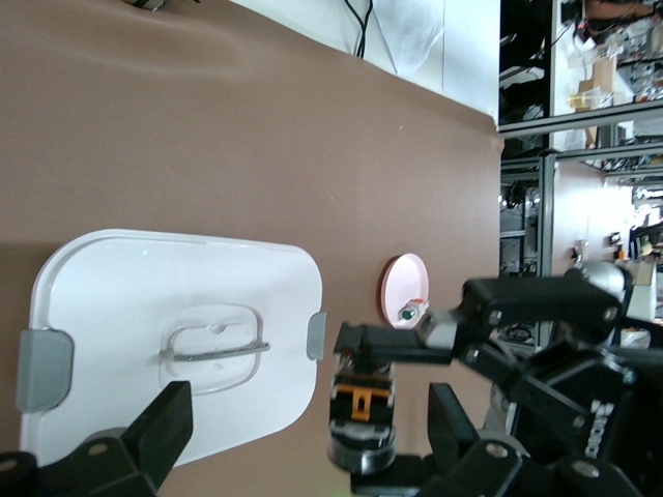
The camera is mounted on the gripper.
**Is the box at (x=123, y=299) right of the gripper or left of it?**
Left, no doubt.

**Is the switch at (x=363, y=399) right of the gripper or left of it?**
Right, no doubt.

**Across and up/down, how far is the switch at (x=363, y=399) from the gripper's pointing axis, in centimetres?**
Move the gripper 3.0 centimetres right and 4.8 centimetres down.

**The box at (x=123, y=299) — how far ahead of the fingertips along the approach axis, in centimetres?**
19.9 centimetres or so.

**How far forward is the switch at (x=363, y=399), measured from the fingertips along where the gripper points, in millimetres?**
Around 107 millimetres forward.

